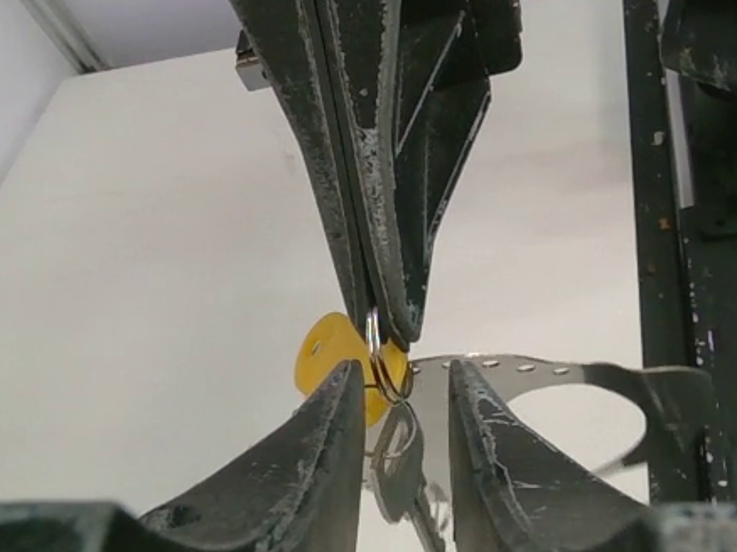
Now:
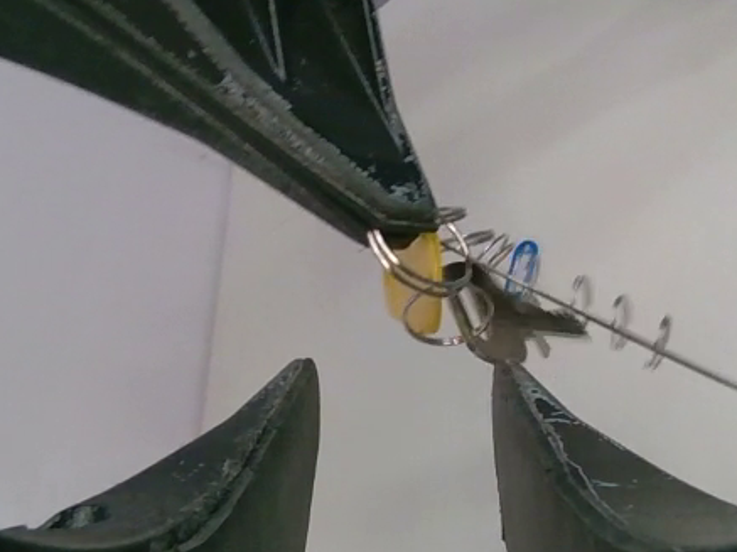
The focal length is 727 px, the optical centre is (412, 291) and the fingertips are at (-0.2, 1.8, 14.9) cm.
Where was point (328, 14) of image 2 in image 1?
[426, 134]
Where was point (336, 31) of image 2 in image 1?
[425, 151]
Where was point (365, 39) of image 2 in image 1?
[446, 176]
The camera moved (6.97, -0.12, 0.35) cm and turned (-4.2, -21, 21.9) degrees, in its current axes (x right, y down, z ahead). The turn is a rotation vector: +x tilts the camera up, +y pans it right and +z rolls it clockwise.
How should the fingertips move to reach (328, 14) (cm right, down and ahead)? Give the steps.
Match in image 1: (426, 134)
Lens distortion: small
Without the rotation = (426, 134) rotated by (4.2, 21, -21.9) degrees = (625, 20)
Parallax in x = 625 - 328 = 297 px
Pixels from centre = 625 - 412 = 213 px
Depth = (focal length * move right - pixels from centre * move ahead) / parallax = (727 * 6.97 - 213 * 0.35) / 297 = (5067.19 - 74.55) / 297 = 4992.64 / 297 = 16.8 cm
Right of the camera = (x - centre x) * depth / focal length = (328 - 412) * 16.8 / 727 = -1.9 cm
Down from the camera = (y - centre y) * depth / focal length = (14 - 291) * 16.8 / 727 = -6.4 cm
Offset = (right, down, depth) - fingertips = (-1.9, -6.4, 16.8) - (-0.2, 1.8, 14.9) = (-1.7, -8.2, 1.9) cm
Between the fingers? no
